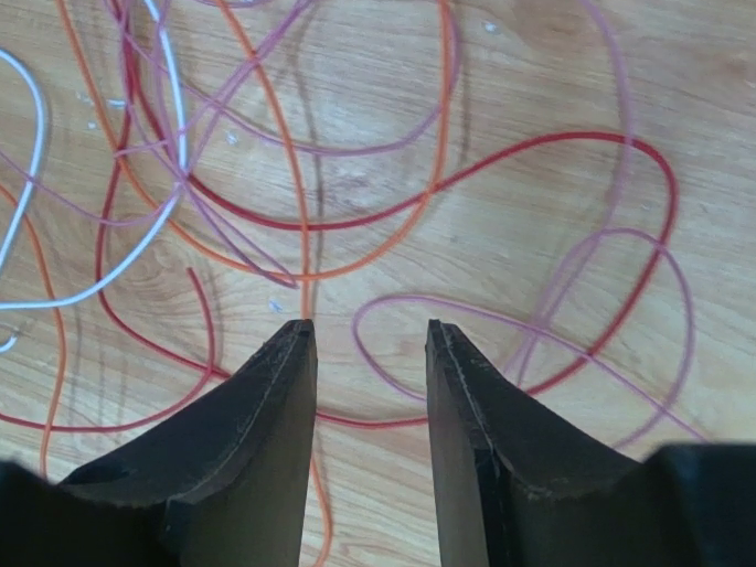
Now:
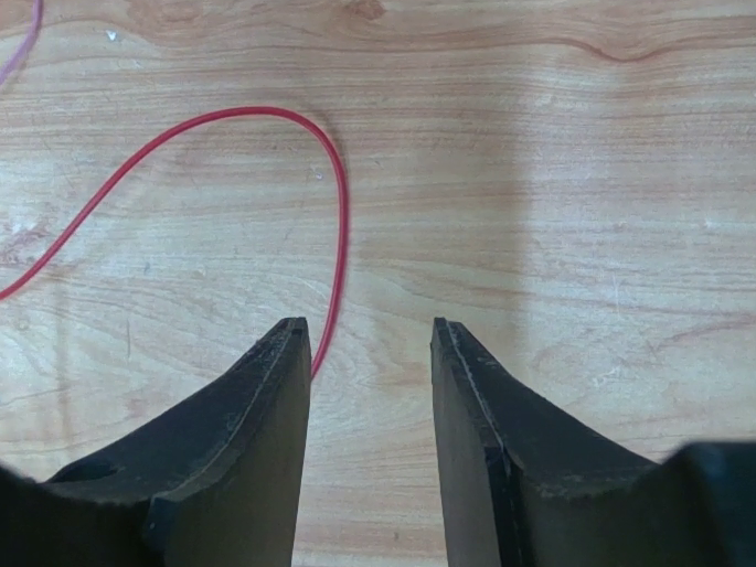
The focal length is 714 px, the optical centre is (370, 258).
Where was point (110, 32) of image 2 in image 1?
[489, 23]
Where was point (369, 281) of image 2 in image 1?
[658, 307]
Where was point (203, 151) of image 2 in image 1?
[543, 155]
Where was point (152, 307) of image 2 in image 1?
[448, 272]
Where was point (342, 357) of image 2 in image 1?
[607, 361]
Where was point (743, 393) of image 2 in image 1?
out of view
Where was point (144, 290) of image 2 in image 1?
[445, 257]
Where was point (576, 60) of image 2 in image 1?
out of view
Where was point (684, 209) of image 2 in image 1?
out of view
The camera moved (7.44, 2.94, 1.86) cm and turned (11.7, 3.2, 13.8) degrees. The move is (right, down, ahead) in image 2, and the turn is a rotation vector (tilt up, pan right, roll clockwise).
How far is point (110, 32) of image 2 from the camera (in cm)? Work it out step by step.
Match in image 1: (489, 23)
Lens distortion: small
Without the rotation = (489, 23) rotated by (-11.7, -3.2, -13.8) degrees = (405, 161)
Parallax in x = 405 − 110 = 295 px
Pixels from centre = 405 − 370 = 35 px
Depth = (focal length × move right − pixels from centre × move ahead) ÷ parallax = (714 × 7.44 − 35 × 1.86) ÷ 295 = (5312.16 − 65.1) ÷ 295 = 5247.06 ÷ 295 = 17.8 cm
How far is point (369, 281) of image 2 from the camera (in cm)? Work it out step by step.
Match in image 1: (658, 307)
Lens distortion: small
Without the rotation = (658, 307) rotated by (-11.7, -3.2, -13.8) degrees = (640, 387)
Parallax in x = 640 − 369 = 271 px
Pixels from centre = 640 − 370 = 270 px
Depth = (focal length × move right − pixels from centre × move ahead) ÷ parallax = (714 × 7.44 − 270 × 1.86) ÷ 271 = (5312.16 − 502.2) ÷ 271 = 4809.96 ÷ 271 = 17.7 cm
